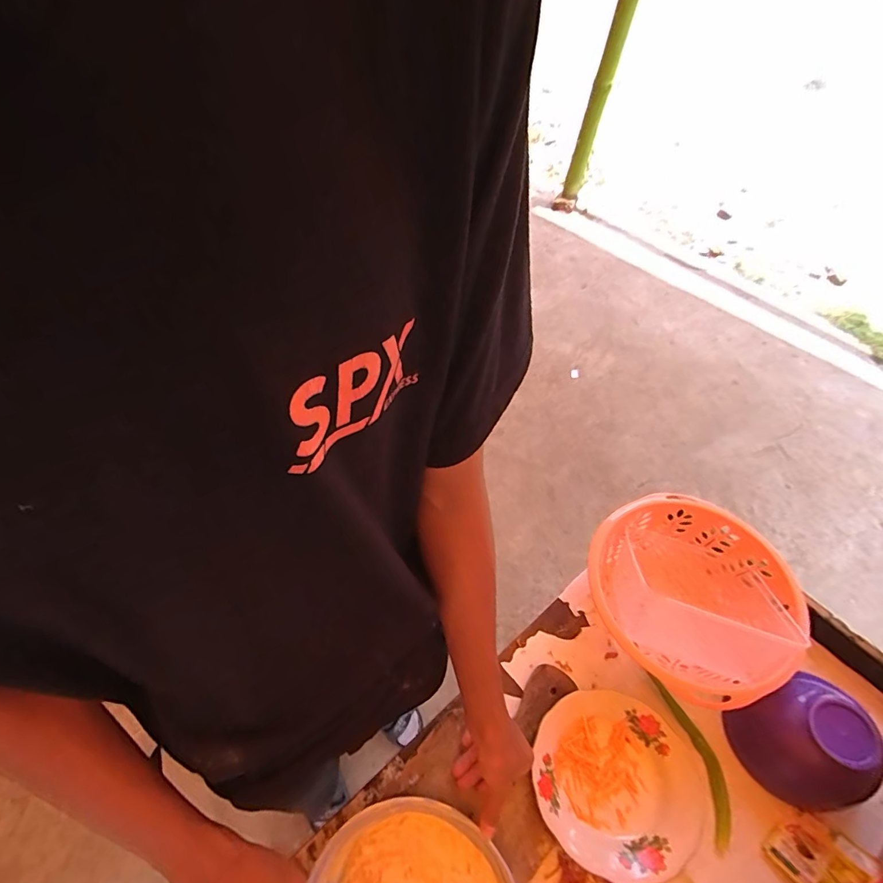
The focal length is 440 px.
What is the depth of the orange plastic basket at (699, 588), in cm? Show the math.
Edges: (612, 513), (784, 685)
Actual size ≈ 32.3 cm
Size in the image = √((784 − 612)² + (685 − 513)²) = 243 px
Distance from the camera = focal length × actual size ÷ size in the image = 440 × 32.3 ÷ 243 = 58.5 cm
